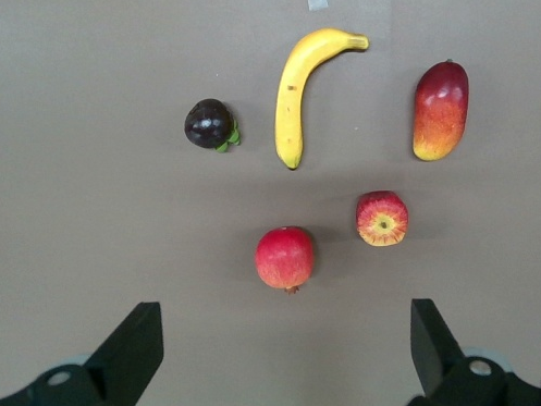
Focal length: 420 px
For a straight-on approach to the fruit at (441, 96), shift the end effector 6 inches to the right and 4 inches up.
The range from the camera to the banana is 20 inches.
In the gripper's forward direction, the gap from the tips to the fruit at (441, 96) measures 13 inches.
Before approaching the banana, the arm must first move 1 inch to the right and 6 inches up.
